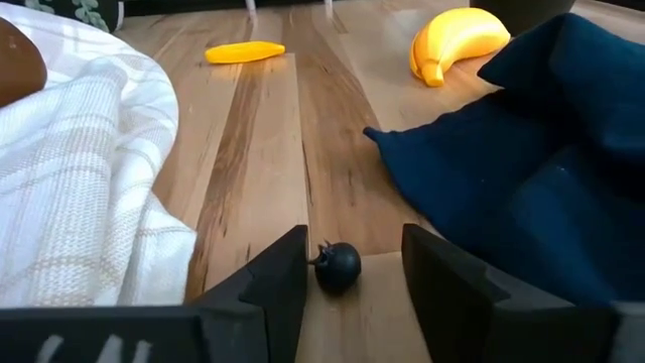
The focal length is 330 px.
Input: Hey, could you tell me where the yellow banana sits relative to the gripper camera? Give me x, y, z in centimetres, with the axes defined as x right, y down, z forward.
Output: (8.8, -10.0, 22.4)
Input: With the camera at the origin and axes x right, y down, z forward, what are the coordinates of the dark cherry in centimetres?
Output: (0.3, 2.5, 10.0)
